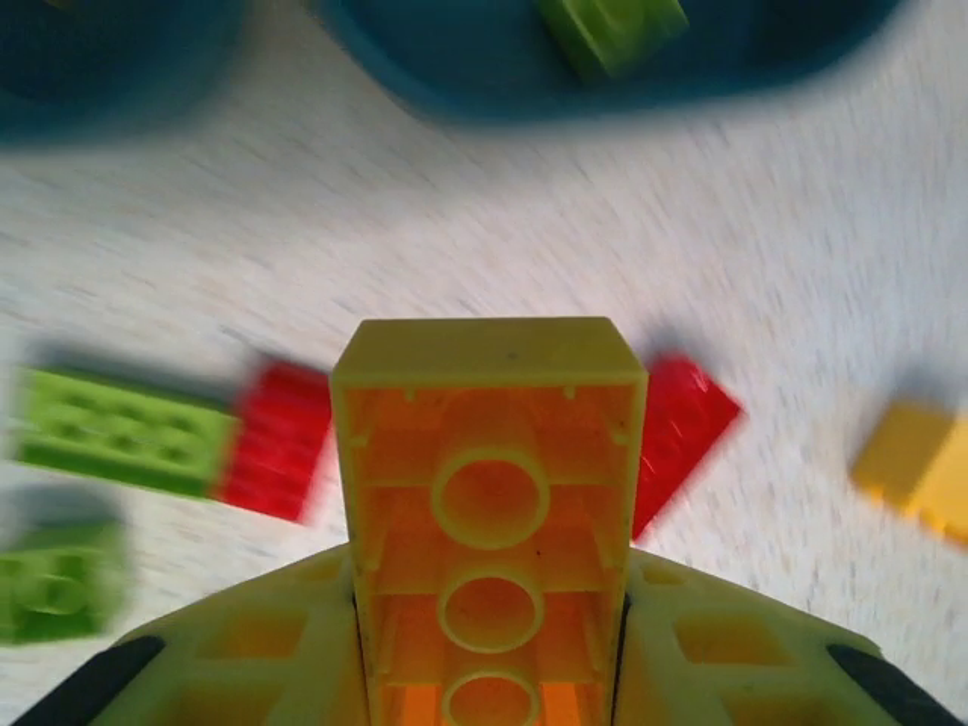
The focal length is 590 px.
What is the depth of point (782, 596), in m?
0.253
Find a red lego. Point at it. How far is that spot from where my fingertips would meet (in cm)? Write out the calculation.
Where the fingertips would meet: pixel (491, 578), depth ≈ 9.3 cm
Red lego: pixel (288, 412), depth ≈ 19.1 cm
Ahead = object depth − fingertip depth = 19.1 − 9.3 = 9.8 cm
Right of the fingertips ≈ -6.5 cm
Down from the fingertips ≈ -1.8 cm
Total distance = √(ahead² + right² + down²) = √(9.8² + (-6.5)² + (-1.8)²) = 11.9 cm
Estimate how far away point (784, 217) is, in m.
0.226
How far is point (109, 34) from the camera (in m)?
0.178
